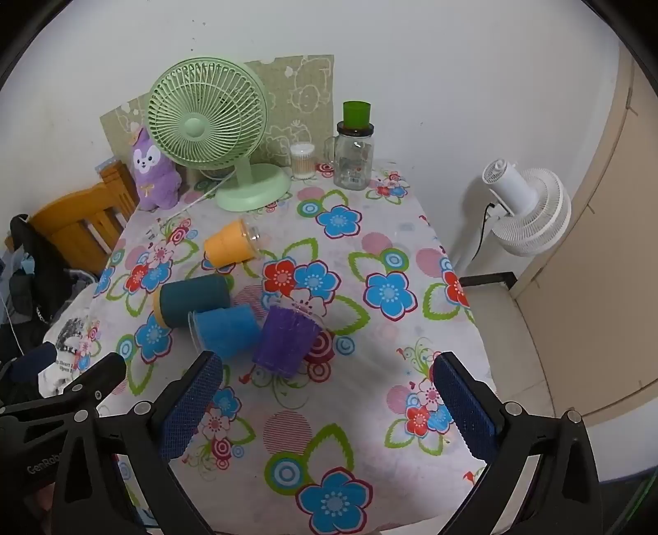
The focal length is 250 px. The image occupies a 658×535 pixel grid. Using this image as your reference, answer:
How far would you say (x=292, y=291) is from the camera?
373 mm

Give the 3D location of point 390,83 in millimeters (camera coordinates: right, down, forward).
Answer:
(146, -455, 437)

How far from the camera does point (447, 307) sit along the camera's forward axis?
13.87 inches

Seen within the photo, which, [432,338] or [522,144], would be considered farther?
[522,144]

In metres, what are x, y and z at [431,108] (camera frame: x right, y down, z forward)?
(0.262, -0.434, 0.485)

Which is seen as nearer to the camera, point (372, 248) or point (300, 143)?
point (372, 248)

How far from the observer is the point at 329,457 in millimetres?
240

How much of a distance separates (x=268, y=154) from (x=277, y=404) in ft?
1.816

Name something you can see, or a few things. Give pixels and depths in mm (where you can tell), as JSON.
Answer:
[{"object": "glass jar", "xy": [354, 162]}, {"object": "green fan", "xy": [214, 122], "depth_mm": 295}, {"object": "purple cup", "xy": [285, 341], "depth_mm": 269}, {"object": "green cup", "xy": [357, 112], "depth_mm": 388}]

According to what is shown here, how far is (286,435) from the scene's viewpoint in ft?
0.840

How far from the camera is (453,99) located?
1.503ft

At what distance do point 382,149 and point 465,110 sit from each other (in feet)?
0.876

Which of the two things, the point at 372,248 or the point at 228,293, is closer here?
the point at 228,293

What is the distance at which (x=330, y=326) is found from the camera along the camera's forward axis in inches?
13.35

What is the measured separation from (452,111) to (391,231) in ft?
1.339

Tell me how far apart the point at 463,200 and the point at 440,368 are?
819 millimetres

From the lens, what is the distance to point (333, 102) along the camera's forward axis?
47.5cm

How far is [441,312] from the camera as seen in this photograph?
13.69 inches
